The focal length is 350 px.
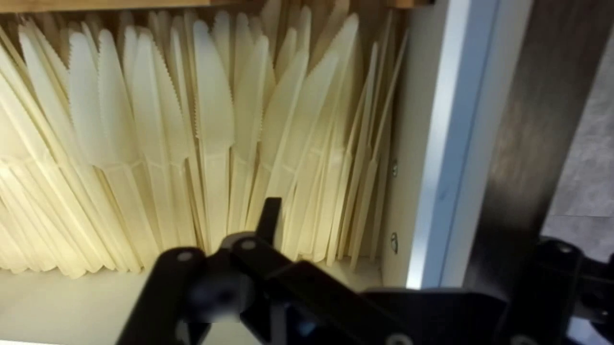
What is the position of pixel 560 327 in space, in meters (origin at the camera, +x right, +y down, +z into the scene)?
(0.052, 0.032, 0.073)

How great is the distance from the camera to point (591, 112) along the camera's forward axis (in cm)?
79.1

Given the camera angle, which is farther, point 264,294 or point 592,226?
point 592,226

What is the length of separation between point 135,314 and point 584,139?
1.005 m

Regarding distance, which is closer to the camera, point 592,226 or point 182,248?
point 182,248

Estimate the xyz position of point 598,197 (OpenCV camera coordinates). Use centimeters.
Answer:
(71.5, 5.8, 87.3)

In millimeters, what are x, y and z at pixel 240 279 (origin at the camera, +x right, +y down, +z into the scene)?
(-22, 34, 113)

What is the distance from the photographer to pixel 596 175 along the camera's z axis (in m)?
0.850

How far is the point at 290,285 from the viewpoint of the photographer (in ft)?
0.290

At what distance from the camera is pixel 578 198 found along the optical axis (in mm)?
880

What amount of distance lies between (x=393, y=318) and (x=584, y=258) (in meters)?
0.081

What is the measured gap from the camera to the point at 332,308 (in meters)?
0.080

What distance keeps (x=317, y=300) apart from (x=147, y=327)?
39 mm

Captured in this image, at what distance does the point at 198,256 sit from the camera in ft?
0.353

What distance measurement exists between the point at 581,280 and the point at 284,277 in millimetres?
86

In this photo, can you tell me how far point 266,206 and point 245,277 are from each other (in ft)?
0.130

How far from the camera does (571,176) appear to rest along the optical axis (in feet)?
2.814

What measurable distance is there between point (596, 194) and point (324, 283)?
1052mm

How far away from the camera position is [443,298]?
9.3 centimetres

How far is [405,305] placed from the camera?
0.090 meters
